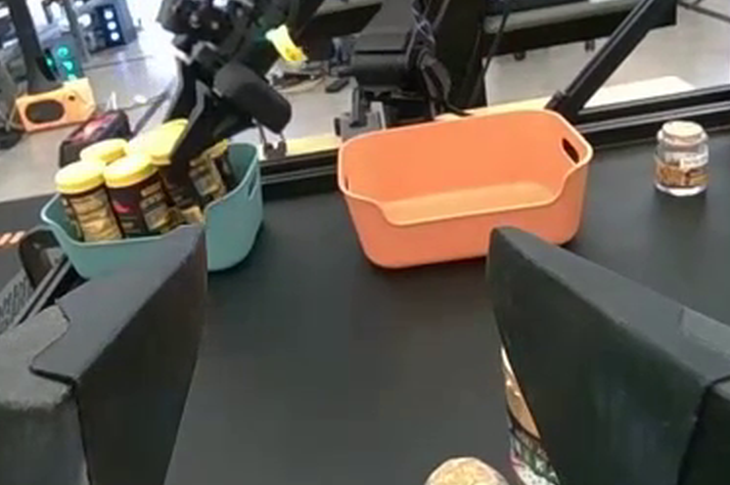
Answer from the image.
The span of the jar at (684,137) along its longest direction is 6.5cm.
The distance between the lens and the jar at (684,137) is 56.2cm.
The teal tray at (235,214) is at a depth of 59.4cm.
